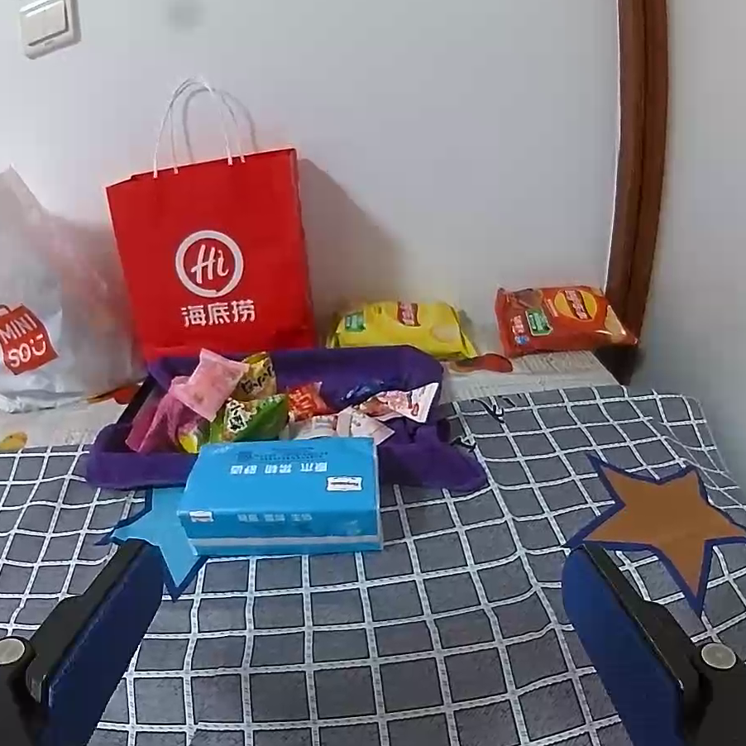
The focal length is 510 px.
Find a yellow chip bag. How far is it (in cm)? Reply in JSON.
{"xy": [433, 328], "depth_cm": 66.0}
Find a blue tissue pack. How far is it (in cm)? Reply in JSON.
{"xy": [300, 496], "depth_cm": 37.6}
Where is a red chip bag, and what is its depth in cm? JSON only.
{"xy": [557, 317], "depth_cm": 66.7}
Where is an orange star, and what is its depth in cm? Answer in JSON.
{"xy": [667, 514], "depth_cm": 38.9}
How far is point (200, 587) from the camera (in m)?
0.370
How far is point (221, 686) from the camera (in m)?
0.289
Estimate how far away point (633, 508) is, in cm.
40.5
